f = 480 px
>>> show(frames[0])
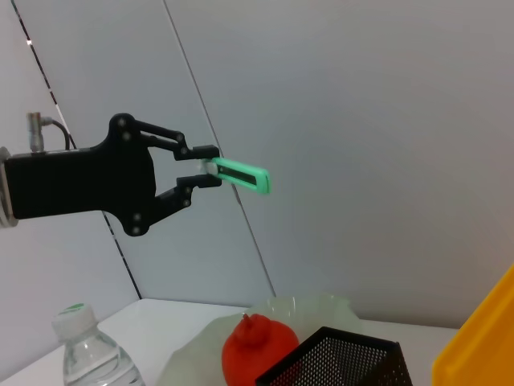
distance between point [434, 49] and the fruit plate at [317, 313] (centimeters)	30.3
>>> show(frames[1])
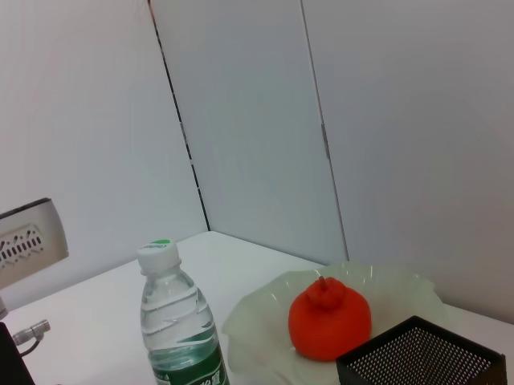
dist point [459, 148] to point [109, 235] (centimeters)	66.0
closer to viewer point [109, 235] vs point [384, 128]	point [384, 128]
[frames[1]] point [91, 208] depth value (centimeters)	89.6
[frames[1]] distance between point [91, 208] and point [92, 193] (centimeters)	2.8
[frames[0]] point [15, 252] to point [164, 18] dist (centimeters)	50.9
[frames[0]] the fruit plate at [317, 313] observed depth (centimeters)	55.5
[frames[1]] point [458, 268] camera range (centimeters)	53.4
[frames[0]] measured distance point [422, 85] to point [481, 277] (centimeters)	19.4
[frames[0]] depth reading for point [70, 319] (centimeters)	38.9
